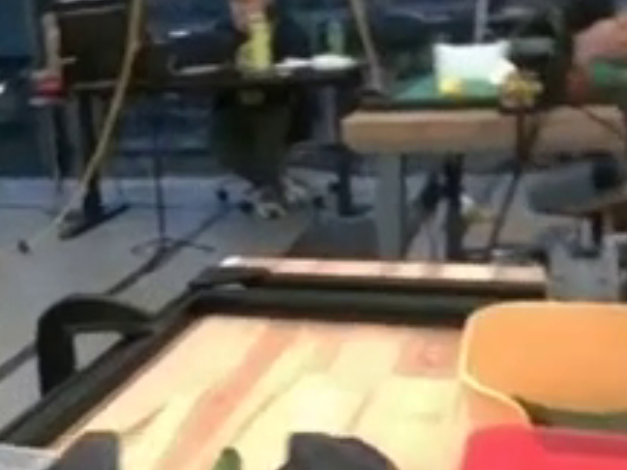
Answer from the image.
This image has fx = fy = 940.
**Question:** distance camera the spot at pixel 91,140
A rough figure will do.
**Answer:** Approximately 4.68 meters.

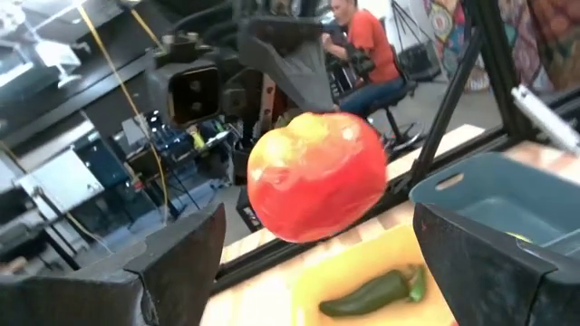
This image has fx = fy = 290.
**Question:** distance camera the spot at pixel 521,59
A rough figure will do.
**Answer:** Approximately 2.36 meters.

